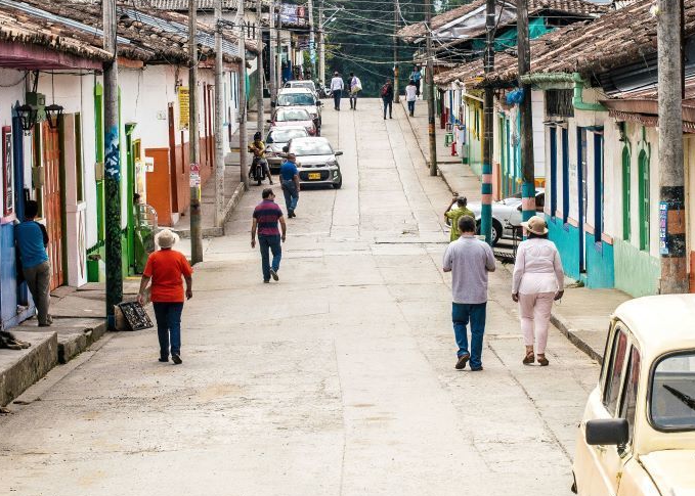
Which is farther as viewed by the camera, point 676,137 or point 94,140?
point 94,140

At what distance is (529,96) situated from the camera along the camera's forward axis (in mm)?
34431

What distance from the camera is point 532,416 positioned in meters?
15.5

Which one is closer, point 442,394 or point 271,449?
point 271,449

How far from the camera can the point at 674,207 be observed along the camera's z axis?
50.9ft

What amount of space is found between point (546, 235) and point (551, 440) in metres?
4.85

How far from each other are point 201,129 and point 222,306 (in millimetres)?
29426

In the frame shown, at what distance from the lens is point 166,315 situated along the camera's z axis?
64.7ft

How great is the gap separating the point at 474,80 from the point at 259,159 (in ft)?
43.1

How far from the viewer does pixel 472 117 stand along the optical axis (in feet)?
201

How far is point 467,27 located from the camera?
7356 centimetres

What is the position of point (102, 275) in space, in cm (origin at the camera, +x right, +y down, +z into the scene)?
(-468, 53, 3070)

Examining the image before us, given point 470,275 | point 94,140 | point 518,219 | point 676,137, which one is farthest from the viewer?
point 518,219

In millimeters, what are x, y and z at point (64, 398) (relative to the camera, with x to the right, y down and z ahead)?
(-3075, 1640, 17448)

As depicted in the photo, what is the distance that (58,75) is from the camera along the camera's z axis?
27.1 m

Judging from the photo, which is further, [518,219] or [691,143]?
[518,219]

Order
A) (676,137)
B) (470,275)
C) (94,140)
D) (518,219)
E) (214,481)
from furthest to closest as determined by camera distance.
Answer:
(518,219) > (94,140) > (470,275) > (676,137) > (214,481)

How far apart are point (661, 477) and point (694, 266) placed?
1608cm

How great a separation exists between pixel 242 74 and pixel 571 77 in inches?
1090

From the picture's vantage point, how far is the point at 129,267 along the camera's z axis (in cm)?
3078

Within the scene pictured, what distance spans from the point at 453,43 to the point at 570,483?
60.1 metres

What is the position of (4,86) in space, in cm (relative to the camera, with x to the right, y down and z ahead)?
(-482, -227, 2262)

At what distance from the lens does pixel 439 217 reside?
1835 inches
